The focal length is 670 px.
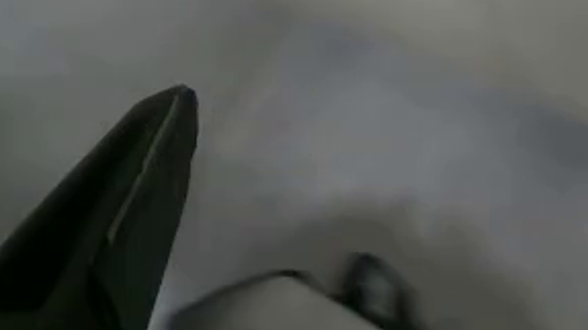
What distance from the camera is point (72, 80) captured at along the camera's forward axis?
2.889 ft

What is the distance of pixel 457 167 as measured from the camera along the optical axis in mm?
820

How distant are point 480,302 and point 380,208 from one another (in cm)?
17.7

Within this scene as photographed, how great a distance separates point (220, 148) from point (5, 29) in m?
0.339

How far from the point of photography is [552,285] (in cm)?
72.2

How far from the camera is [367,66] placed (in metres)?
0.930

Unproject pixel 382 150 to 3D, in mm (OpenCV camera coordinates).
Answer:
(119, -19, 884)

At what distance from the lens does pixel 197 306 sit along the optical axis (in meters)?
0.790

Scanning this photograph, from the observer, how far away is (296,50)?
100.3 centimetres

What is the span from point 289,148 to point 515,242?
34.9 centimetres

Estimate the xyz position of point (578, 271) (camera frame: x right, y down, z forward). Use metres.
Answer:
(0.316, 0.120, 0.711)

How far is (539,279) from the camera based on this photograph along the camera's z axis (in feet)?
2.400

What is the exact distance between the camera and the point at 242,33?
41.16 inches

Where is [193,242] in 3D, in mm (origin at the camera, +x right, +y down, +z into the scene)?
(-138, 111, 1006)

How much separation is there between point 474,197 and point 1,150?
565 millimetres

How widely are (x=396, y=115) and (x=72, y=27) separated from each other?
1.349 ft

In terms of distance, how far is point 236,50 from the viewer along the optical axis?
1.049 metres

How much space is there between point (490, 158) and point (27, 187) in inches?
22.90
